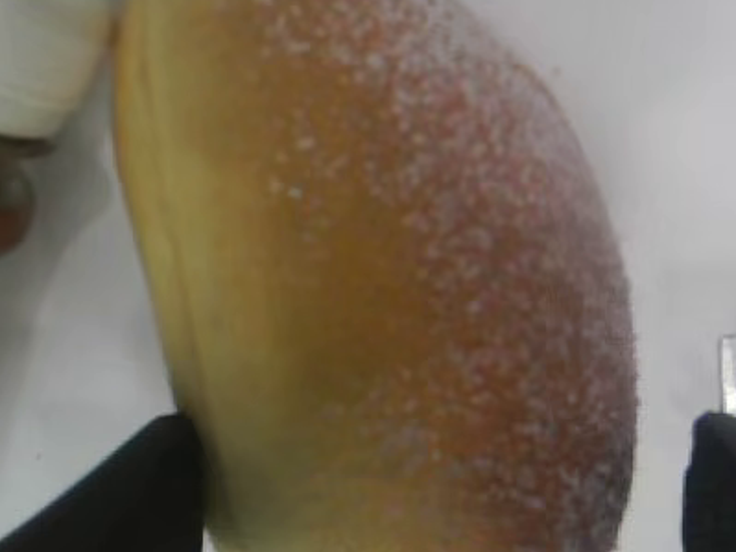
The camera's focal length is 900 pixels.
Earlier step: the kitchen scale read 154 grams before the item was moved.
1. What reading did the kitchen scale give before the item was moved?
The scale read 154 grams.
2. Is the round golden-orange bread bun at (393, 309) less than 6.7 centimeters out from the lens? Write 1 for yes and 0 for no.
0
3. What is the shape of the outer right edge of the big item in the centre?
It bulges outward in a smooth, rounded curve.
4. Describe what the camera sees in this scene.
A large golden-brown item that looks like a bread bun fills the middle of the view, resting on a pale white surface. Dark gripper fingers show at the lower left and lower right edges. Part of a white object and something brownish are visible at the upper left.
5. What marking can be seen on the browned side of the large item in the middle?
Pale, powdery speckles
